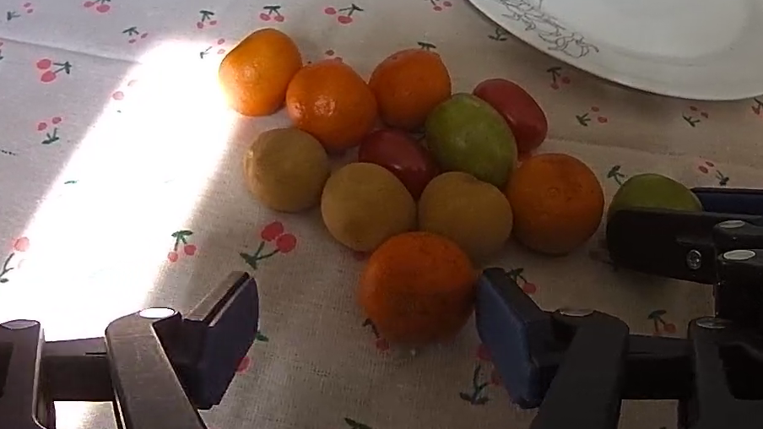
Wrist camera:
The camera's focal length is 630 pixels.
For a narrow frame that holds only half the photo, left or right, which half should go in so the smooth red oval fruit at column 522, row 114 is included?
right
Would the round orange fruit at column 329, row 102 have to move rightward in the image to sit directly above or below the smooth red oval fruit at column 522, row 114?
yes
